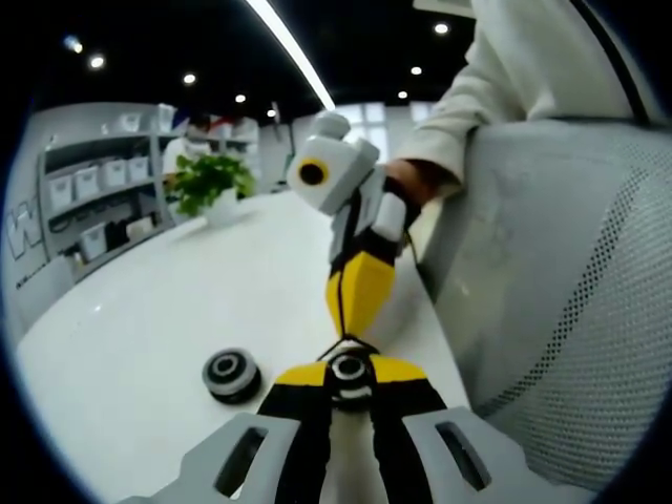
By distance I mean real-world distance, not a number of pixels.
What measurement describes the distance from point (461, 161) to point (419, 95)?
5.522 m

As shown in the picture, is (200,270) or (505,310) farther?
(200,270)

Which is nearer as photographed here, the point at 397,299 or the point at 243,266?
the point at 397,299

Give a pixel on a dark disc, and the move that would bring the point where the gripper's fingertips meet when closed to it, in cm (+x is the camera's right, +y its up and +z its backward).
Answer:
(233, 375), offset (-7.4, -1.6, 0.0)

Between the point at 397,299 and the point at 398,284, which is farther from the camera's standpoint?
the point at 398,284

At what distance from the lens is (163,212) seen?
1.693m

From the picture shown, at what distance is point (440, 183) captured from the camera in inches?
8.98

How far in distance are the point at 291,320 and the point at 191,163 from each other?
83.1cm

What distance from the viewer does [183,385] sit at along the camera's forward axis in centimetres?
12.1

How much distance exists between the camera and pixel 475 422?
46mm

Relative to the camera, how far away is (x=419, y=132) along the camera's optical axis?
232 mm

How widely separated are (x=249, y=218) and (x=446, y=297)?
2.449 feet

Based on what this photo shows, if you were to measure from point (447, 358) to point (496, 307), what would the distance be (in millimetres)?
62

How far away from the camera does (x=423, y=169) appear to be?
222 mm

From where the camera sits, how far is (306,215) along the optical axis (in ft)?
2.185

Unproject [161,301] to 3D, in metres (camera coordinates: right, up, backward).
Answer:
(-0.276, -0.066, -0.249)

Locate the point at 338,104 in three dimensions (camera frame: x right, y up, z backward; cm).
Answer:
(-13.3, 358.7, -432.0)

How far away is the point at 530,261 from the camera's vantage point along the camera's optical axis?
5.00 inches
